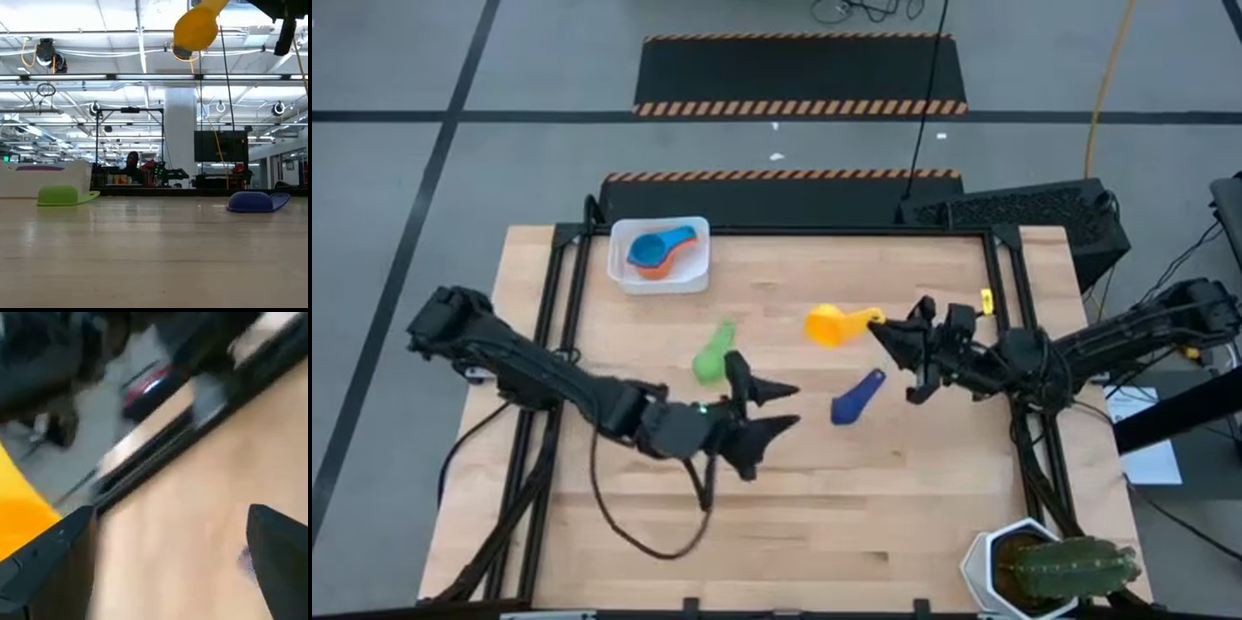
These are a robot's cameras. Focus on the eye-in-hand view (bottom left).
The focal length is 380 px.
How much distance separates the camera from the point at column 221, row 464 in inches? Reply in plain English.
The camera is 21.5 in from the point at column 221, row 464.
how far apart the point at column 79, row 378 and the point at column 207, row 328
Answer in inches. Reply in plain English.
Around 11.4 in.
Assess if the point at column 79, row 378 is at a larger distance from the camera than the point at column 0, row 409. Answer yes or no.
yes
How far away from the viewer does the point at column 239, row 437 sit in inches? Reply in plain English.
Somewhere near 21.4 in.
